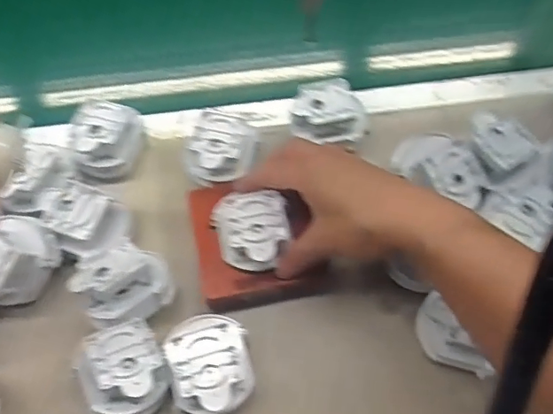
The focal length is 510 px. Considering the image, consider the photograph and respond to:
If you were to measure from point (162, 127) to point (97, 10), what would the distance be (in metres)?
0.596

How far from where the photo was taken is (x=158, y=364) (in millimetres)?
349

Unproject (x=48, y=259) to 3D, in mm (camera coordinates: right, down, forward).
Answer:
(-180, 42, 394)

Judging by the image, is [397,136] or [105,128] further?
[397,136]

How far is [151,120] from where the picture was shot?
50.6 cm

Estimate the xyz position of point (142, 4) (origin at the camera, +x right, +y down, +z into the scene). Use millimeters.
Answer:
(-275, -414, 1030)

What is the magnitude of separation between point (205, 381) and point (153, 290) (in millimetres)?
79

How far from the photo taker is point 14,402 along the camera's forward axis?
0.381m

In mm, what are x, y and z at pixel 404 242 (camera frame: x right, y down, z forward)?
(79, 22, 315)

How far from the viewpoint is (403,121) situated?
1.617 ft

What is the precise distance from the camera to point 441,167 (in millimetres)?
416

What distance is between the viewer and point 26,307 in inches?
16.13

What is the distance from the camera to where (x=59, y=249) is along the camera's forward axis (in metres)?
0.406

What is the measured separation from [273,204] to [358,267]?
0.096m

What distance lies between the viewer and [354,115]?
44.7cm

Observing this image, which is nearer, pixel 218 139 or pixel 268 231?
pixel 268 231

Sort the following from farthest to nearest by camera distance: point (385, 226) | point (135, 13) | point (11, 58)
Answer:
1. point (135, 13)
2. point (11, 58)
3. point (385, 226)

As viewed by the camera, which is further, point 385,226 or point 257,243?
point 257,243

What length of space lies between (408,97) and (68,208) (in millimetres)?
340

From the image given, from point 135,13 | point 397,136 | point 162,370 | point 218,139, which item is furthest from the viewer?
point 135,13

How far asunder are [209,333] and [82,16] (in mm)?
793

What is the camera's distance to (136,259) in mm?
377

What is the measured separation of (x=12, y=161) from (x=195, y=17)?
91.8 cm
